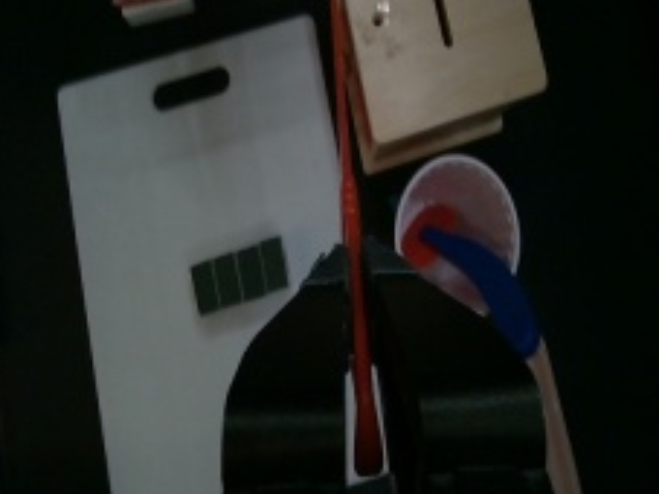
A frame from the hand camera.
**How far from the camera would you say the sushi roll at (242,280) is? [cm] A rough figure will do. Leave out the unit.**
46

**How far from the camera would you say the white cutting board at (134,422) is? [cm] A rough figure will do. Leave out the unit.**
45

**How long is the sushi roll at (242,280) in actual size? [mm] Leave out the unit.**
94

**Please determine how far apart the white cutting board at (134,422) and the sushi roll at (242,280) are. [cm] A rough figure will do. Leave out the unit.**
15

